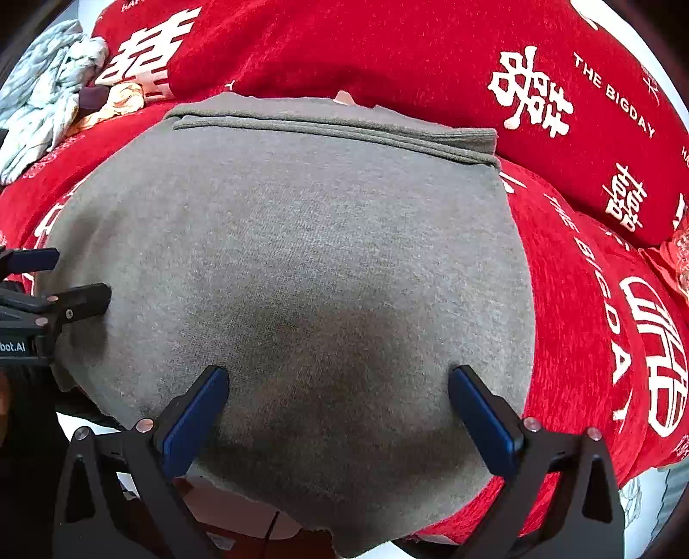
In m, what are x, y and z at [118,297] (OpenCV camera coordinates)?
(-0.124, 0.002, 0.112)

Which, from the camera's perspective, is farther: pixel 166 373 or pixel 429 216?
pixel 429 216

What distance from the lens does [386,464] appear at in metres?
0.092

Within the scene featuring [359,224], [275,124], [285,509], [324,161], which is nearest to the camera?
[285,509]

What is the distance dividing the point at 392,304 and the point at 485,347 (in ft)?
0.169

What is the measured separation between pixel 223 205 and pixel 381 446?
0.155 metres

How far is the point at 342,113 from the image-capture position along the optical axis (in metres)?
0.226

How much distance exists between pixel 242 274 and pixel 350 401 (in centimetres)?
7.8

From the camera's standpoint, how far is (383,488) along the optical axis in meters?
0.088

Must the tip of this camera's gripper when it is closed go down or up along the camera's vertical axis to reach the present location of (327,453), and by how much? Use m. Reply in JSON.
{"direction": "down", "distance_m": 0.028}

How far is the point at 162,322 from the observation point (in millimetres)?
110

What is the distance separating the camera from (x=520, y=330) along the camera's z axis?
0.117 metres

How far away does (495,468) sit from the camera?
61 mm

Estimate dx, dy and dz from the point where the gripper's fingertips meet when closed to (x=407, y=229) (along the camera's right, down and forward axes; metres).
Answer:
(0.039, -0.073, 0.015)

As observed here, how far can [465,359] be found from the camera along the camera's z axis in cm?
11.0

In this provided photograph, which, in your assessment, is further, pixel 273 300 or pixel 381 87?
pixel 381 87

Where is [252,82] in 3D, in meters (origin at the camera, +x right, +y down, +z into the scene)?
(-0.171, -0.420, 0.384)

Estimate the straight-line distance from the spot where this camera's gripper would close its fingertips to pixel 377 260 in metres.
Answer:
0.056

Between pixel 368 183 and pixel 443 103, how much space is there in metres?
0.335

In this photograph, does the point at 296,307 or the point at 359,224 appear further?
the point at 359,224

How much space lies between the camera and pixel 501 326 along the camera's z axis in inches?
4.65

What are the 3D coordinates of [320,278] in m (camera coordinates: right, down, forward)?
(-0.008, -0.007, 0.125)

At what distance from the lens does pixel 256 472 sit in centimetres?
8.7

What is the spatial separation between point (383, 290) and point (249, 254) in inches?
2.70

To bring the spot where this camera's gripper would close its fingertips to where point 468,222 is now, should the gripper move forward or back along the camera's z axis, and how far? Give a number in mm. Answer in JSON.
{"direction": "forward", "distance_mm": 27}

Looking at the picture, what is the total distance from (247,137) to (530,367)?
0.912ft

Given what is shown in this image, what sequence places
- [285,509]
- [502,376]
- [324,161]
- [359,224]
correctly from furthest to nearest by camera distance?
[324,161], [359,224], [502,376], [285,509]
